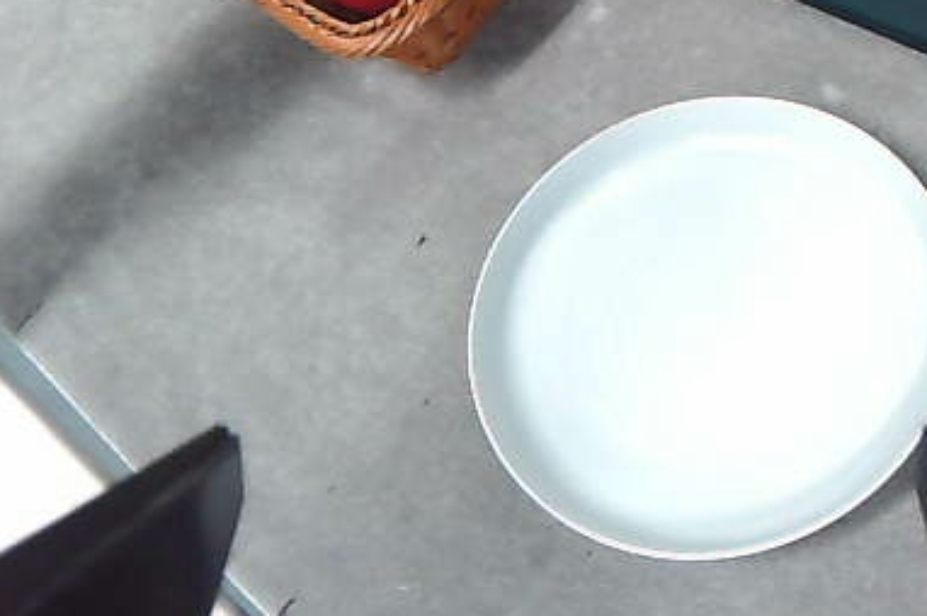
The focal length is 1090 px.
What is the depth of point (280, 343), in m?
0.485
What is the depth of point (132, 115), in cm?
59.6
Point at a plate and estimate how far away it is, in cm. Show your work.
Pixel: (714, 321)
Edge pixels: (714, 100), (714, 556)
Size in pixels = 556 - 100 = 456 px
Physical size ≈ 18.1 cm
Depth = focal length · physical size / size in pixels = 1090 · 18.1 / 456 = 43.3 cm
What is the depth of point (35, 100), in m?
0.630
